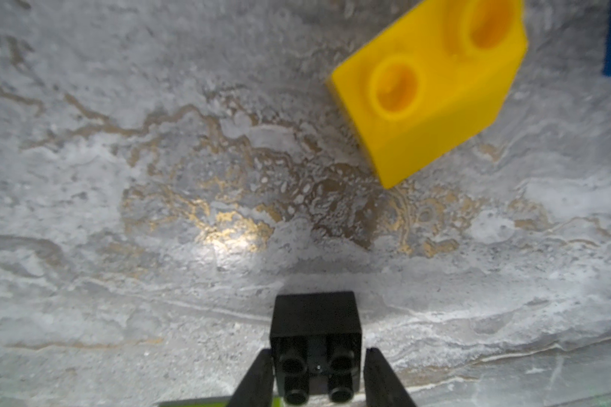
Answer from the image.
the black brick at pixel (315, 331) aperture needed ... 31 millimetres
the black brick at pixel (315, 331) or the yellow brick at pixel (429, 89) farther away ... the black brick
